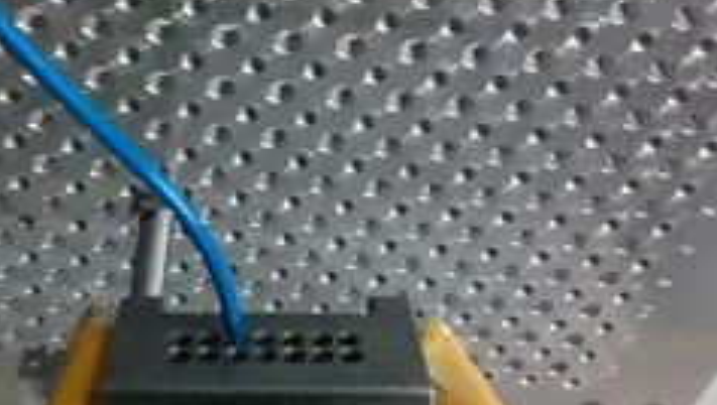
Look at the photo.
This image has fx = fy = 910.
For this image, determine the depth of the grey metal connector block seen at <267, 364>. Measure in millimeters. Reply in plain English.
Along the camera's viewing axis, the grey metal connector block seen at <267, 364> is 123 mm out.
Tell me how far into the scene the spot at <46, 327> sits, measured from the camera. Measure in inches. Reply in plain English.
The camera is separated from the spot at <46, 327> by 14.9 in.
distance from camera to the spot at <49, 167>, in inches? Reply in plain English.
The distance between the lens and the spot at <49, 167> is 12.6 in.
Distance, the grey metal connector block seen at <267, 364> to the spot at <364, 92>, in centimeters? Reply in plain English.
The spot at <364, 92> lies at a distance from the grey metal connector block seen at <267, 364> of about 19.2 cm.
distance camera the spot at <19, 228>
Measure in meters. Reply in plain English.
Relative to the camera, the spot at <19, 228> sits at a depth of 0.337 m.
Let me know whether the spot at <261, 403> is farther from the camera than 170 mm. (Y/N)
N
